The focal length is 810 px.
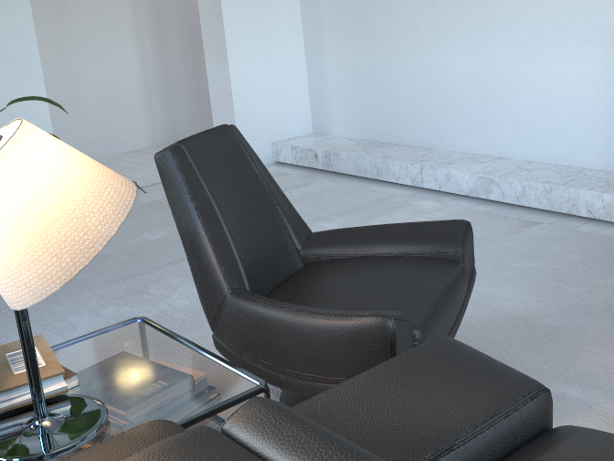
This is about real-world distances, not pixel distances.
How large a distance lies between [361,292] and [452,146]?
9.40 ft

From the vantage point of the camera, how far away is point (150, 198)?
17.1 feet

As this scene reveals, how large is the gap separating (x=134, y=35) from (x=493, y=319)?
4.83 m

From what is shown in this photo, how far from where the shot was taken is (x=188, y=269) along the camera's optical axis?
12.3ft

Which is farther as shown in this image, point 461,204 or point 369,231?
point 461,204

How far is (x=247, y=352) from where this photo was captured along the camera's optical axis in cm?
217

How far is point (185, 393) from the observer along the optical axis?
1738 mm

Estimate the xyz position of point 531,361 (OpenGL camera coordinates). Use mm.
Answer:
(708, -414, -2547)

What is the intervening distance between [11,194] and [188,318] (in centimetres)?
185

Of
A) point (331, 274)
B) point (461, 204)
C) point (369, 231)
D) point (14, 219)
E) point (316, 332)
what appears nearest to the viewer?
point (14, 219)

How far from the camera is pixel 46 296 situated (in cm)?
145

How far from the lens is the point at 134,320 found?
2.16 metres

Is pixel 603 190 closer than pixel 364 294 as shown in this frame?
No

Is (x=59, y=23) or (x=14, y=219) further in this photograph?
(x=59, y=23)

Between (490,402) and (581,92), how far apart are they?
118 inches

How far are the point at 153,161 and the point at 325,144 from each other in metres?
1.56

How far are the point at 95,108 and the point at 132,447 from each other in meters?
5.72

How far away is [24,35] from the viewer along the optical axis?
4.67 m

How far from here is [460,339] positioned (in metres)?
2.75

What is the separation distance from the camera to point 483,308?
9.79 feet

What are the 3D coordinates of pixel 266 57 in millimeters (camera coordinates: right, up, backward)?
(-288, 1225, -5695)

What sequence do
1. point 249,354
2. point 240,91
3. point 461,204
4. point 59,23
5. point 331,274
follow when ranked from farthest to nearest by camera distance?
1. point 59,23
2. point 240,91
3. point 461,204
4. point 331,274
5. point 249,354

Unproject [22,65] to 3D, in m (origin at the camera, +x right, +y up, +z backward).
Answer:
(-1.63, 0.95, -4.70)
